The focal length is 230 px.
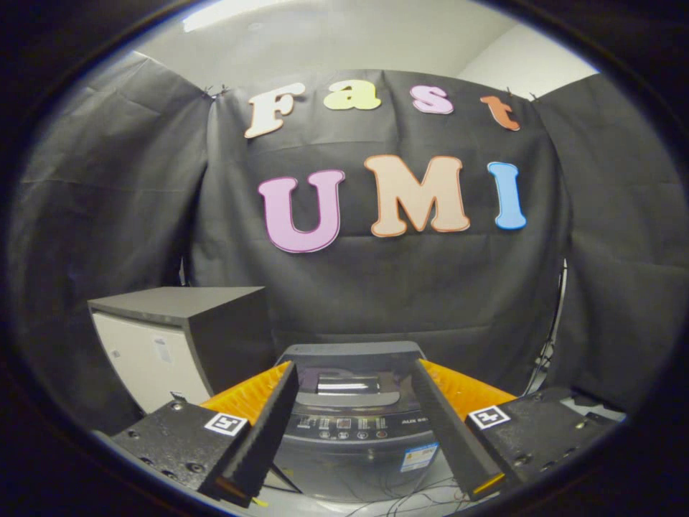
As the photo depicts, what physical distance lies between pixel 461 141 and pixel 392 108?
0.337 meters

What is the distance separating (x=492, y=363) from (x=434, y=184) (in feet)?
3.083

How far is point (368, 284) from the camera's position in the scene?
84.2 cm

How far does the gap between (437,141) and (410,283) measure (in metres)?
0.680

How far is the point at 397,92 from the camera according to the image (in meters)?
0.810

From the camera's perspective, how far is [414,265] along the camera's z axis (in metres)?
0.830

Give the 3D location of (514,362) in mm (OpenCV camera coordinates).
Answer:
(820, 573, 813)

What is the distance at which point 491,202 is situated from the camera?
80.5 centimetres

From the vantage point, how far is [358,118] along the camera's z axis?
0.822 meters

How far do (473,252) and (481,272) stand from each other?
0.101 meters

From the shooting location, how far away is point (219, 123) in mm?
872

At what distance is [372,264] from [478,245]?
16.97 inches

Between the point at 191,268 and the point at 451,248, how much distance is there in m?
1.090

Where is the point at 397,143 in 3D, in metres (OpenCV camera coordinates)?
(0.202, -0.525, 0.817)

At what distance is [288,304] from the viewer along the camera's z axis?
0.864 meters

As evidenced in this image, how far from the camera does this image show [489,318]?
0.817 m

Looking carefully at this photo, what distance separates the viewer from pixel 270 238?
2.823ft

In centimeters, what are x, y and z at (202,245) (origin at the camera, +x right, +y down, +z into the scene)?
(-62.1, -7.3, 89.8)
